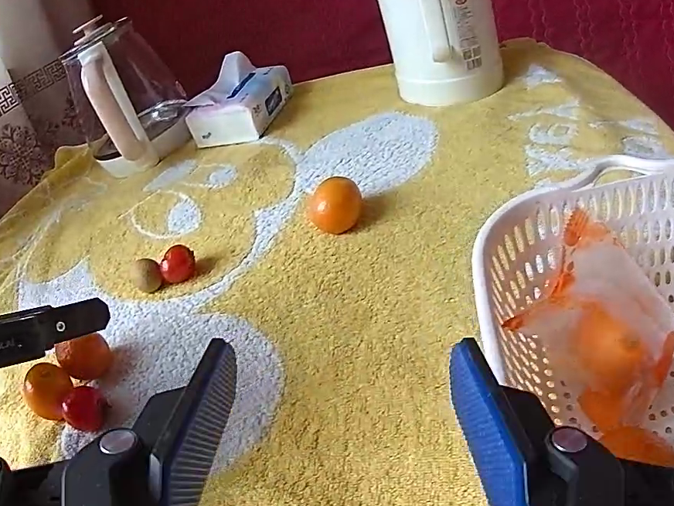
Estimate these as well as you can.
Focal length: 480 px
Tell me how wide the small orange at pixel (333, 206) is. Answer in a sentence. In reality, the small orange at pixel (333, 206) is 4.2 centimeters wide.
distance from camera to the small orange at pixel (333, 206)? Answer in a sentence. Seen from the camera, the small orange at pixel (333, 206) lies at a depth of 34.0 centimeters.
